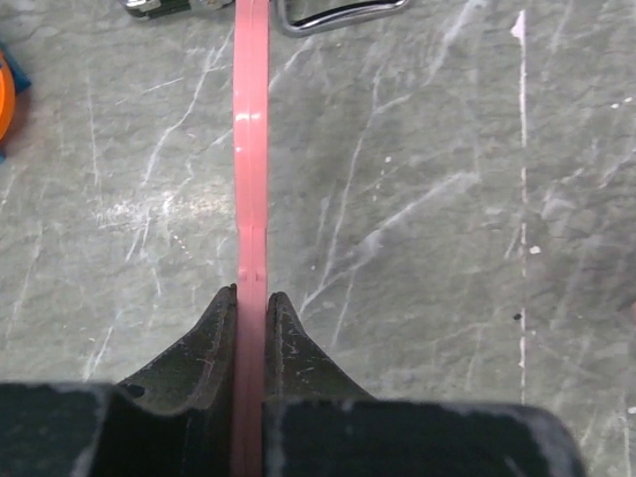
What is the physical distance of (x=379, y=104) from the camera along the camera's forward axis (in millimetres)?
368

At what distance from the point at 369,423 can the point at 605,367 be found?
16.56 inches

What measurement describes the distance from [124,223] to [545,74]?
32.7 centimetres

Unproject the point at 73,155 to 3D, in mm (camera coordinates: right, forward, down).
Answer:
(-177, 347, -60)

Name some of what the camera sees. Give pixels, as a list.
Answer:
- pink brush (251, 134)

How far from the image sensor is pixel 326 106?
0.364 metres

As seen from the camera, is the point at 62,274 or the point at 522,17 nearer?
the point at 62,274

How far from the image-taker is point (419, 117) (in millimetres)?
370

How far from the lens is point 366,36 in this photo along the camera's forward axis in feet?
1.200

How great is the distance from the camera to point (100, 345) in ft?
1.154

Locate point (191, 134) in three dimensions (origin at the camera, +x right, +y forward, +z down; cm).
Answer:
(-9.2, 35.5, -7.5)

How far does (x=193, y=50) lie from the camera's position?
354mm

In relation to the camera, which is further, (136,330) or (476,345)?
(476,345)

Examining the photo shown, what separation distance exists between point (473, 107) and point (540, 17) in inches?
3.27

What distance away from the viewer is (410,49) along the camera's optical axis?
36.9cm

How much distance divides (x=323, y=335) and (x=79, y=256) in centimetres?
18.7

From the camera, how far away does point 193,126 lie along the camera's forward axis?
0.355m

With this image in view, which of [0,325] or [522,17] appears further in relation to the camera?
[522,17]
